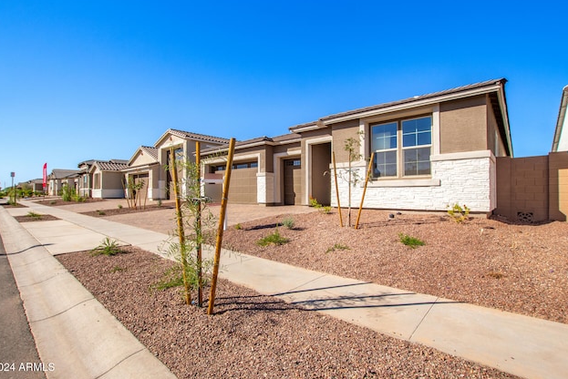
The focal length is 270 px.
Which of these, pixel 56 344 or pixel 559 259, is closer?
pixel 56 344

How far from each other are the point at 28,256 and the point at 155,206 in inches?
512

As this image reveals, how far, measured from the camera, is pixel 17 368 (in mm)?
2577

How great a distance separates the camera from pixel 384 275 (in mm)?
4657

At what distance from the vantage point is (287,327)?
3.00 m

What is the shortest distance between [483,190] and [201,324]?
8.67 metres

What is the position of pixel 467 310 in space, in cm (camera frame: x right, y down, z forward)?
(230, 152, 341)

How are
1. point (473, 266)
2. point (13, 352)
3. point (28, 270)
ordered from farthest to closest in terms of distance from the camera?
point (28, 270) > point (473, 266) > point (13, 352)

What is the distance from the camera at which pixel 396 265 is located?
4988 mm

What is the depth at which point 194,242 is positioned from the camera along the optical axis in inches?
131

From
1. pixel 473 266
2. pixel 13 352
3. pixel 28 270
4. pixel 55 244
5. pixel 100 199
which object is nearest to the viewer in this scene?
pixel 13 352

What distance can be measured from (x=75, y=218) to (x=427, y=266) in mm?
16433

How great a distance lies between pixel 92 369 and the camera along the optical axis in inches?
98.1

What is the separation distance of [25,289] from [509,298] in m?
7.49

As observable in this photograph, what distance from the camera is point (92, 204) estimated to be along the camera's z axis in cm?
2393

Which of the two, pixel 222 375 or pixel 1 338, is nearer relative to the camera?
pixel 222 375

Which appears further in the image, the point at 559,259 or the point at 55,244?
the point at 55,244

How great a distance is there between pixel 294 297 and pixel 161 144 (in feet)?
84.4

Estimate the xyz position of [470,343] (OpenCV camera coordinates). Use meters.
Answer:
(1.83, 1.52, 2.66)

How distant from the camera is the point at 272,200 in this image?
1634cm

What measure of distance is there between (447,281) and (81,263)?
6926 mm

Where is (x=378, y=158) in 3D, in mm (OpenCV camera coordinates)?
(3587, -1157, 10244)

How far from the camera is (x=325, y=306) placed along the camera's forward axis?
3.55 m
